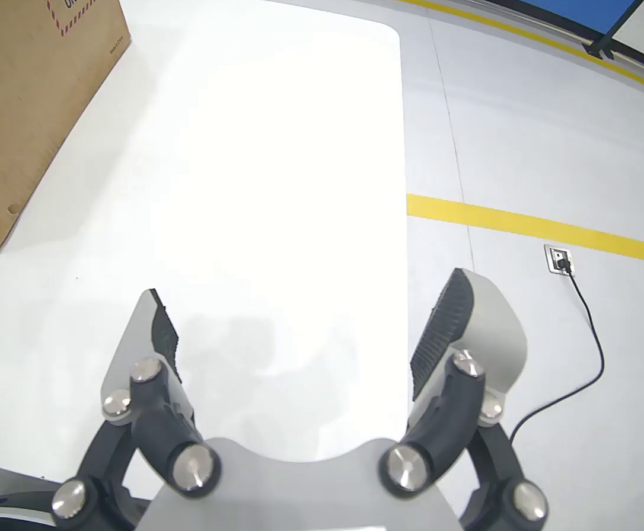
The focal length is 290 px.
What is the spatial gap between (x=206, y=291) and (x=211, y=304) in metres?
0.013

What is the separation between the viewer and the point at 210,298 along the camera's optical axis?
23.0 cm

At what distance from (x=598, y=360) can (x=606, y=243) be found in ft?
1.746

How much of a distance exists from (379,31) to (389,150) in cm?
22.9

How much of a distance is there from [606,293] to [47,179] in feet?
5.195

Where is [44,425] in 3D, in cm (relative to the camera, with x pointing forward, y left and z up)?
(17.5, 18.3, -10.6)

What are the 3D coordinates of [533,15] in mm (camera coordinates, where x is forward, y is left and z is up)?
(1849, -1504, 1766)

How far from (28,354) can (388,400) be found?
26.8cm

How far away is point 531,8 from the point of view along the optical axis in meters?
1.811

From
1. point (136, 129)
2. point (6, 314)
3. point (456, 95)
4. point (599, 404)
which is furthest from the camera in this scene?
point (456, 95)

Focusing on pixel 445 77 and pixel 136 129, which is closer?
pixel 136 129

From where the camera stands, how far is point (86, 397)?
18.7cm

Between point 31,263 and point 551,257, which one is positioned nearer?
point 31,263

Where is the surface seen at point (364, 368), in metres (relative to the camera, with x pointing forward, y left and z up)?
(0.226, -0.032, -0.083)

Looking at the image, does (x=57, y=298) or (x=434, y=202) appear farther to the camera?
(x=434, y=202)

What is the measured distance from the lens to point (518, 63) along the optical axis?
165.9 centimetres

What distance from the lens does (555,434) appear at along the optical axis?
0.829m

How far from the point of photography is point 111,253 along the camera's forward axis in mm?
233

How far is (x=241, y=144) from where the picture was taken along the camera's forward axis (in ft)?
0.960

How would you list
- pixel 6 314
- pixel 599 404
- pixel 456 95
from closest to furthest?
1. pixel 6 314
2. pixel 599 404
3. pixel 456 95

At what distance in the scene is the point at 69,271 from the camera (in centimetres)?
22.3

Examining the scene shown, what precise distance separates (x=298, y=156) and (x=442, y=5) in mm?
2380

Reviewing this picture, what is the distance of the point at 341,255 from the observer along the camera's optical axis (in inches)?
10.45
